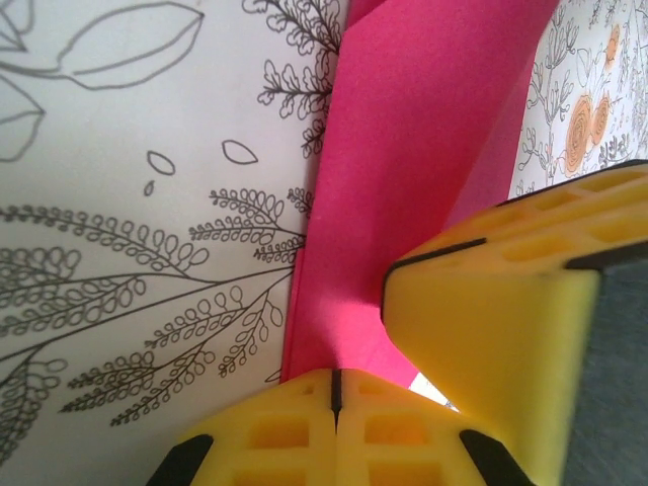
Q1. Need the closer of the spot at (278, 465) and the spot at (487, 62) to the camera.
A1. the spot at (278, 465)

Q2. am i right that the spot at (464, 80) is further from camera than the spot at (570, 61)
Reply YES or NO.
A2. NO

Q3. Tell me how far into the scene the spot at (489, 405) sits, measured from the camera. Answer in meters.
A3. around 0.064 m

Q4. Range to the spot at (95, 234)? Answer in meters.
A4. around 0.053 m

Q5. So how far is the spot at (489, 405) from the spot at (196, 196)? Answer in meters.
A5. around 0.058 m

